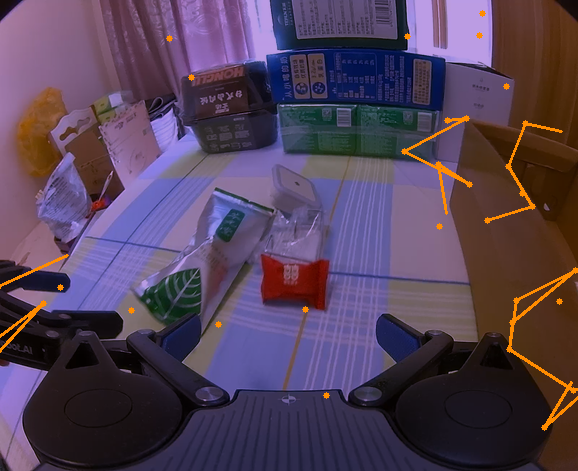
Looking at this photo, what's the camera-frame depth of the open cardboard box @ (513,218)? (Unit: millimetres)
about 144 mm
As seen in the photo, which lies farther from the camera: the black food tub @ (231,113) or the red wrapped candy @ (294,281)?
the black food tub
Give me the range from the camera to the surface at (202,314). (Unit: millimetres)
about 238 mm
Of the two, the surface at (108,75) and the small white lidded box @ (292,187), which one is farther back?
the surface at (108,75)
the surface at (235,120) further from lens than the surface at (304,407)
yep
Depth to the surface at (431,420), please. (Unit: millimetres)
about 43 mm
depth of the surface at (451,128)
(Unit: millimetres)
about 354 mm
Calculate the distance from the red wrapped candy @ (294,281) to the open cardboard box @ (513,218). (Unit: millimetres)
about 188 mm
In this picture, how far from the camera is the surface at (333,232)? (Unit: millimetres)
about 312 mm
